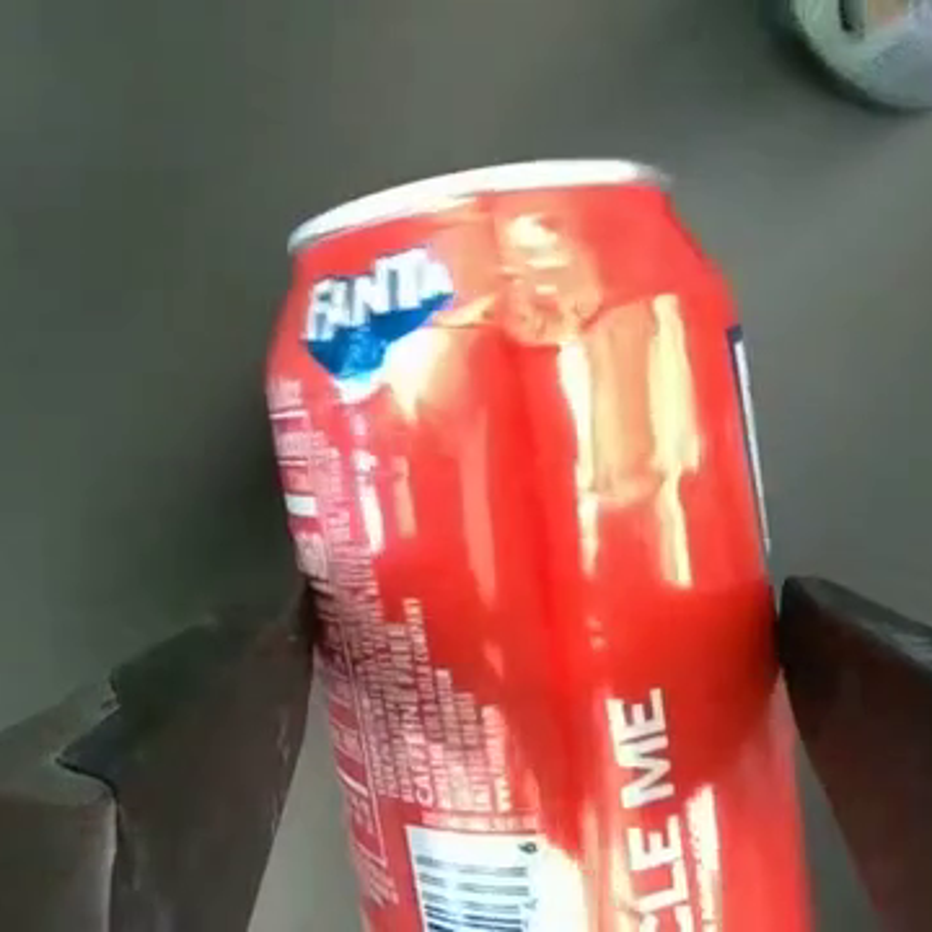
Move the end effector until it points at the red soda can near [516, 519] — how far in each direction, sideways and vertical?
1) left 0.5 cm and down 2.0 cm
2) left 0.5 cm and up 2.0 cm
2
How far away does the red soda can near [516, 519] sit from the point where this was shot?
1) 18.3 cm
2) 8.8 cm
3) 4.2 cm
2
